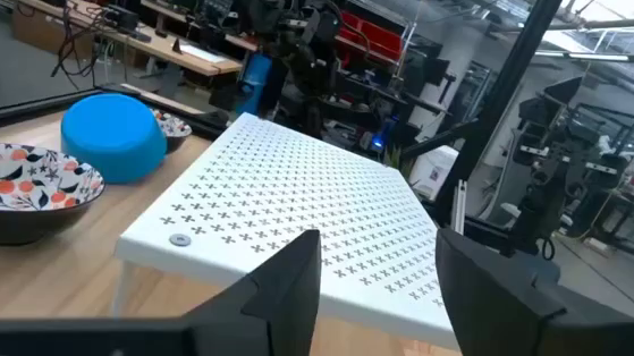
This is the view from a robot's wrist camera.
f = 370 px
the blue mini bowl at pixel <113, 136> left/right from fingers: 28.9 cm to the left
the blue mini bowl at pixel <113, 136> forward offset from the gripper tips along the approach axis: 32.8 cm
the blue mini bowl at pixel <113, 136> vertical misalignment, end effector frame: 3.8 cm down
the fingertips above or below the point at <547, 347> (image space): above
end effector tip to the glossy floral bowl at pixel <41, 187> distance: 37.9 cm
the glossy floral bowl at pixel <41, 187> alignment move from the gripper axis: 30.0 cm to the left and 6.4 cm down
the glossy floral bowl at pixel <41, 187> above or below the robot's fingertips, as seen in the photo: above
